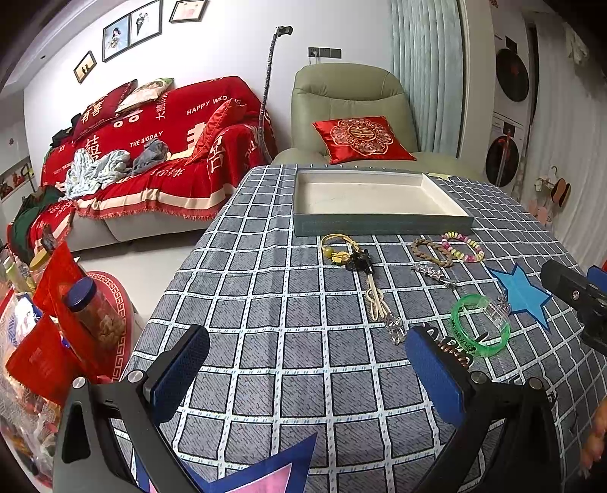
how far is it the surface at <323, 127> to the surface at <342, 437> 126.1 centimetres
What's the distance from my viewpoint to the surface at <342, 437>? 13.0 centimetres
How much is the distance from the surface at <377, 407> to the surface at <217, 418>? 12.4 centimetres
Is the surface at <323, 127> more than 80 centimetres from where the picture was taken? yes
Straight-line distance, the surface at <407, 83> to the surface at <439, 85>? 38.4 centimetres
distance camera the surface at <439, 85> 91.2 centimetres
